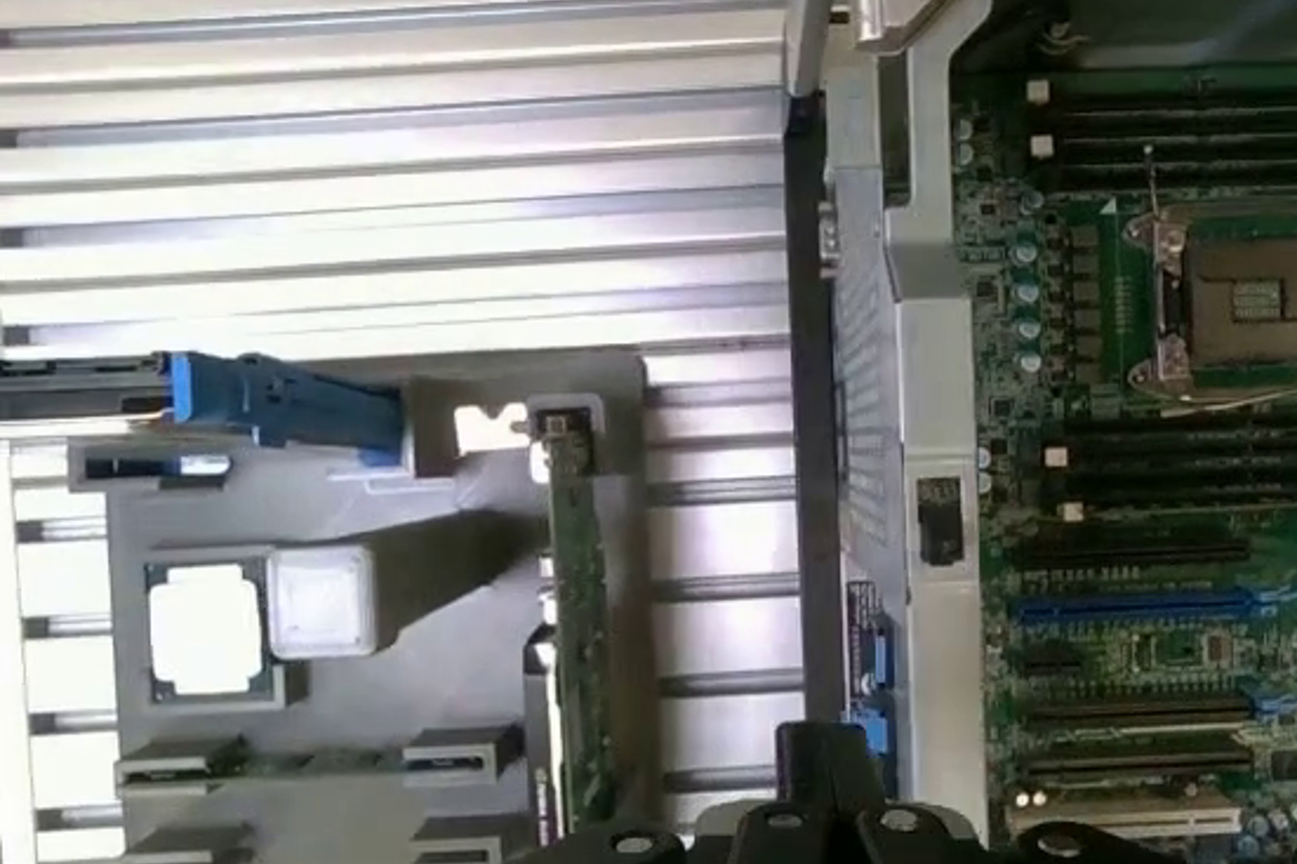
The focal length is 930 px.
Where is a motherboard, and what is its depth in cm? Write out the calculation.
Position in the image: (1236, 269)
Edges: (1228, 69), (1247, 860)
Apparent size = sqrt((1247 - 1228)^2 + (860 - 69)^2) = 791 px
Actual size: about 30.5 cm
Depth = focal length * actual size / apparent size = 930 * 30.5 / 791 = 35.9 cm
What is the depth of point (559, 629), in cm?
29.5
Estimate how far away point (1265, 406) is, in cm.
35.5
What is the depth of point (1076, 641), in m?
0.358
